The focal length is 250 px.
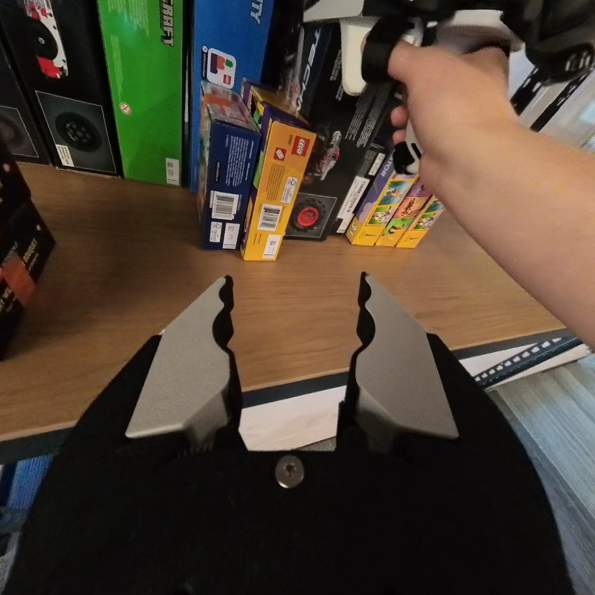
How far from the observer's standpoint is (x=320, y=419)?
0.793 m

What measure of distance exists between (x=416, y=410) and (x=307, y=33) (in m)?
0.327

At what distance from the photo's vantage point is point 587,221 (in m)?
0.115

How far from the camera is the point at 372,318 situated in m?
0.097

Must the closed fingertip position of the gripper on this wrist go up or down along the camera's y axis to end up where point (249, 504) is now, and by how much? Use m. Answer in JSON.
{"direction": "down", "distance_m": 0.052}

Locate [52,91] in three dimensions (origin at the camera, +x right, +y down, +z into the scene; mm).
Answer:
(-264, -222, 269)

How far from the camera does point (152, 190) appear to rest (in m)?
0.356

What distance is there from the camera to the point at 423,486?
48mm

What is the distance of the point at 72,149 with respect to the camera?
0.313m

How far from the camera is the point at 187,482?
0.049 meters

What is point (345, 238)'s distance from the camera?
0.431 m

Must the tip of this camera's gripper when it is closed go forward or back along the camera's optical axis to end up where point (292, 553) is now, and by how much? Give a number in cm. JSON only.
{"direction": "back", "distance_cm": 11.2}

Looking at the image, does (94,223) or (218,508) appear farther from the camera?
(94,223)

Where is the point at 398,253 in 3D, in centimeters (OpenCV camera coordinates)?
(18.3, -8.0, 45.2)

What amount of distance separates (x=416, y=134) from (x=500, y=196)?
7.6 centimetres

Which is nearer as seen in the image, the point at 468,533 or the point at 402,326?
the point at 468,533

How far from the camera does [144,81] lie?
0.280 m

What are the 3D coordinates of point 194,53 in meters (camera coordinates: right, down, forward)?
(-0.111, -0.262, 0.268)

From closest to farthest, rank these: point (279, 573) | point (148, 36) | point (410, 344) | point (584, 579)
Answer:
point (279, 573), point (410, 344), point (148, 36), point (584, 579)

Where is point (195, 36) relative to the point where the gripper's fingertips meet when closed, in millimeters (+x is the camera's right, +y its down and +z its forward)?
(-105, -255, 105)

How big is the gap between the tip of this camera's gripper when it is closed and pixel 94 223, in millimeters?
275

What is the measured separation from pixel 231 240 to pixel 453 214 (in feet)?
0.768

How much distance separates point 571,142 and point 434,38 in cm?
127.5

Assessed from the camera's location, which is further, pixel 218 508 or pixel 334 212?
pixel 334 212

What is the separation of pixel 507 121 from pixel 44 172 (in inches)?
18.55

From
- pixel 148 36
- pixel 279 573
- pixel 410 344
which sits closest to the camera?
pixel 279 573

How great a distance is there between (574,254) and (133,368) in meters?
0.194
